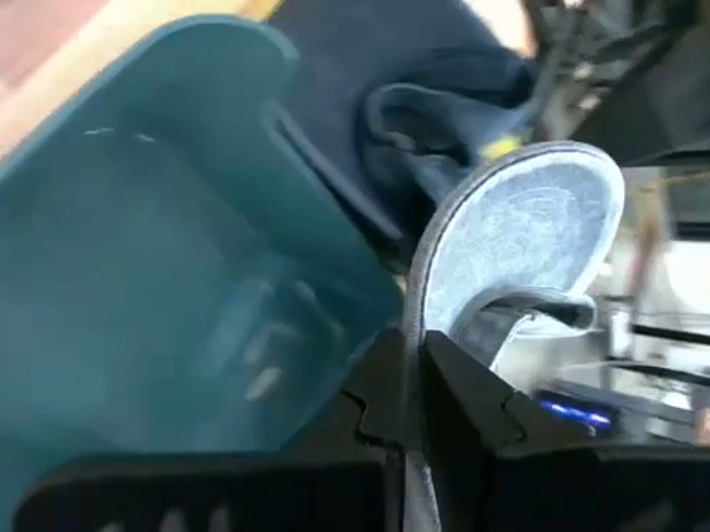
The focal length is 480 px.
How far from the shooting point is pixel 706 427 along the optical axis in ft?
8.325

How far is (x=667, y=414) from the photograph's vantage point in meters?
2.588

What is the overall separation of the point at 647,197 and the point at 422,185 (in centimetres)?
449.5

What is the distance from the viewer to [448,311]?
0.136 meters

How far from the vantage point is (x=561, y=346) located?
120.06 inches

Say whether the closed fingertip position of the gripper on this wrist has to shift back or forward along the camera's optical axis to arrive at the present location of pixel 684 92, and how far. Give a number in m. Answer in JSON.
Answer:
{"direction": "forward", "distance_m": 0.066}

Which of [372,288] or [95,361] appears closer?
[95,361]

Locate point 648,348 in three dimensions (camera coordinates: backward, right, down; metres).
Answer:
(-3.486, 2.197, 0.615)

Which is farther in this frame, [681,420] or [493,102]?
[681,420]

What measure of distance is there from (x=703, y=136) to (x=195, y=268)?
25.2 cm

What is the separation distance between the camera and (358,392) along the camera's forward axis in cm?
7.4

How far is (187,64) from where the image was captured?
0.574 ft

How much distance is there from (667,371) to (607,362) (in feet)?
1.243

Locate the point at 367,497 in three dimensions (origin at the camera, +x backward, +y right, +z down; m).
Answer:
(-0.035, 0.001, 0.017)

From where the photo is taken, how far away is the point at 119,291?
251 millimetres

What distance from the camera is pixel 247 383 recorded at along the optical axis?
311 millimetres

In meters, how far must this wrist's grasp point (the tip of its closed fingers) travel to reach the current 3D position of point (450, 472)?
0.036

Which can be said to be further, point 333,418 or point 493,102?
point 493,102

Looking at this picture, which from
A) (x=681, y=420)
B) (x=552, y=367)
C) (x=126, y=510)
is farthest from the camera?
(x=552, y=367)

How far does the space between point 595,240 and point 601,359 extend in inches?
145.55

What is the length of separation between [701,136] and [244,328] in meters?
0.256

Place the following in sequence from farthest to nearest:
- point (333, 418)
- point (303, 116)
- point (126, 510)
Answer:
point (303, 116) > point (333, 418) > point (126, 510)

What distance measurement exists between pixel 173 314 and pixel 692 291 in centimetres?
474.0

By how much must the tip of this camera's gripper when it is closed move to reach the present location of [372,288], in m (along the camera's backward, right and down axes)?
(-0.200, -0.003, -0.004)

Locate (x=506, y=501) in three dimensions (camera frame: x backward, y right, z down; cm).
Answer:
(-5.4, 1.7, 2.7)

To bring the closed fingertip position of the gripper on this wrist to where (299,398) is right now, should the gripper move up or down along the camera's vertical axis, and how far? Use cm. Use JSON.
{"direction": "down", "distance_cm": 7.5}

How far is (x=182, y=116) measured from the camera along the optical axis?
0.747 feet
